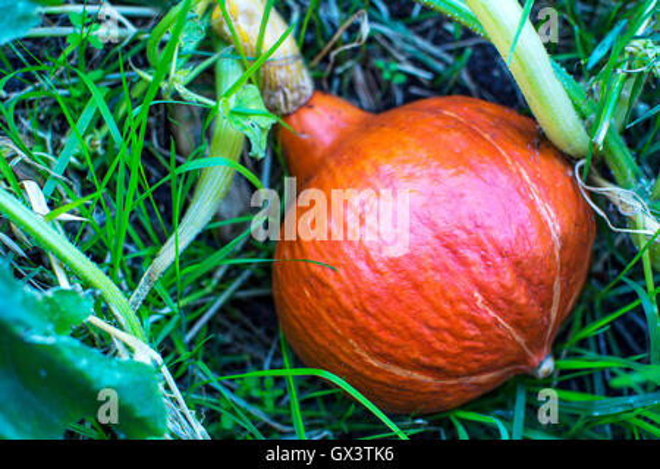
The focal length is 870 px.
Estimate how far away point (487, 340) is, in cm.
44.4
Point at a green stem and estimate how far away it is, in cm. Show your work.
Pixel: (204, 188)
Edges: (137, 308), (242, 71)
Size in the image = √((242 - 137)² + (308 - 71)²) = 259 px
Physical size ≈ 14.2 cm
Distance = focal length × physical size / size in the image = 870 × 14.2 / 259 = 47.7 cm
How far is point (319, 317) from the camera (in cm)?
45.8
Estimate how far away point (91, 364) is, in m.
0.375
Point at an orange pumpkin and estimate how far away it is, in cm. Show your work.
Pixel: (452, 252)
Edges: (399, 411), (464, 97)
Size in the image = √((464 - 399)² + (411 - 97)²) = 321 px
Physical size ≈ 16.5 cm
Distance = focal length × physical size / size in the image = 870 × 16.5 / 321 = 44.7 cm
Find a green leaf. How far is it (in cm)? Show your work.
Pixel: (250, 117)
Edges: (239, 90), (263, 156)
Size in the image = √((263 - 239)² + (156 - 90)²) = 70 px
Physical size ≈ 3.7 cm
Distance = focal length × physical size / size in the image = 870 × 3.7 / 70 = 46.0 cm
